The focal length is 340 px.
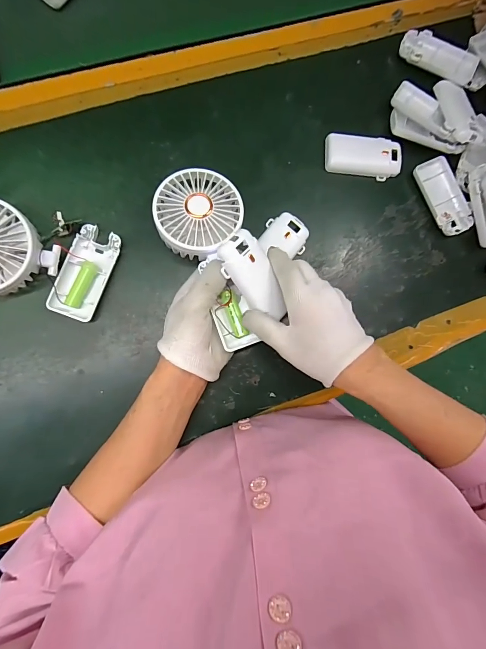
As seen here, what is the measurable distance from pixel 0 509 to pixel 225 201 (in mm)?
378

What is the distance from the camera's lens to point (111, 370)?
13.88 inches

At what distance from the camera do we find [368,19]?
1.388 feet

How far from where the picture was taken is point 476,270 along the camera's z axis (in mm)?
427

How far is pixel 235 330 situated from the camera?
1.118 feet

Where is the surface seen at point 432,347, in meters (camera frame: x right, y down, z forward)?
(0.233, 0.028, 0.415)

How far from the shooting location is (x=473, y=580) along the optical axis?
18.8 cm

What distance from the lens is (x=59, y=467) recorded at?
0.340 m

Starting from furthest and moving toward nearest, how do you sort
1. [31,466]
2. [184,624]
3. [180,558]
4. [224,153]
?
[224,153], [31,466], [180,558], [184,624]

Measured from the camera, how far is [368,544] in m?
0.216

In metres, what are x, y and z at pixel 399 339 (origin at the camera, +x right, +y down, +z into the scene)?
(0.188, 0.018, 0.406)

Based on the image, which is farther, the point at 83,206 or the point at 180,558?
the point at 83,206

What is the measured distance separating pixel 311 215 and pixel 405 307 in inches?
6.23

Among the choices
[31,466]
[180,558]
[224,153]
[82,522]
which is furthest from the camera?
[224,153]

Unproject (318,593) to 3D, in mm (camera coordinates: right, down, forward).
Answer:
(44, 156, 196)

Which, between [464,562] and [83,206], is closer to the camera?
[464,562]

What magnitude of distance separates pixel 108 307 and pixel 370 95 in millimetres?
403

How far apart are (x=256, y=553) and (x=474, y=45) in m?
0.600

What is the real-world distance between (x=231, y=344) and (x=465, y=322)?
0.992 ft

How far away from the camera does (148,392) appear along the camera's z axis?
0.313m

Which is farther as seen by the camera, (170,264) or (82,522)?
(170,264)

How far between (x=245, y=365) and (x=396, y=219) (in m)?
0.257

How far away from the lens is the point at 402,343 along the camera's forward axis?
40.6 centimetres
